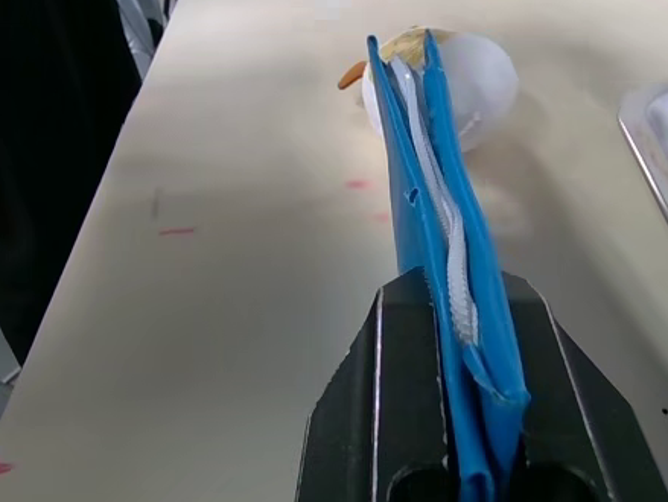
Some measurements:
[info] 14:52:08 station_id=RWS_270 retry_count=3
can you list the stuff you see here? there's a blue pouch with a white zip, a black gripper, a rounded white object with an orange-brown bit, part of a shiny tray-like thing, and a pale table with red marks.
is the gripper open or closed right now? it's closed around the blue pouch.
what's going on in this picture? a dark gripper is holding a blue zippered pouch over a pale tabletop, with a rounded white object behind it.
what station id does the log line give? RWS_270
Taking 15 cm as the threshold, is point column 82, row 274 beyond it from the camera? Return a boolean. true
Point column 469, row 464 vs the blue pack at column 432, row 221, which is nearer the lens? point column 469, row 464
